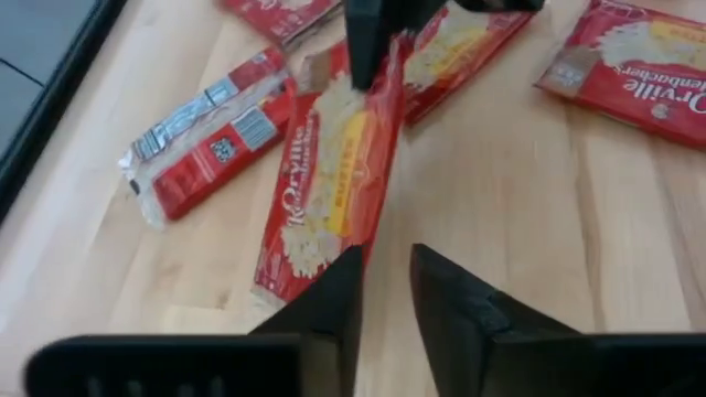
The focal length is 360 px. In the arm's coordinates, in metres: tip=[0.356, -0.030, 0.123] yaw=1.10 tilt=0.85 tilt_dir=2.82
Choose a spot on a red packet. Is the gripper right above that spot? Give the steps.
Red packet: pixel (285, 20)
Where the gripper would land: (409, 329)
Gap right in the picture: about -0.099 m
Gap up in the picture: about 0.290 m
Picture right, in the arm's axes = (cos(yaw), sin(yaw)) = (cos(1.10), sin(1.10)) = (0.454, 0.891)
Picture up, in the arm's axes = (-sin(yaw), cos(yaw)) = (-0.891, 0.454)
Move = gap right * picture right + gap up * picture up = -0.099 * (0.454, 0.891) + 0.290 * (-0.891, 0.454) = (-0.303, 0.043) m
Target = tip + move = (0.356, -0.030) + (-0.303, 0.043) = (0.053, 0.013) m
Length of the move = sqrt((-0.303)^2 + 0.043^2) = 0.306 m
Lined up (within 0.02 m)? 0.306 >= 0.02, so no
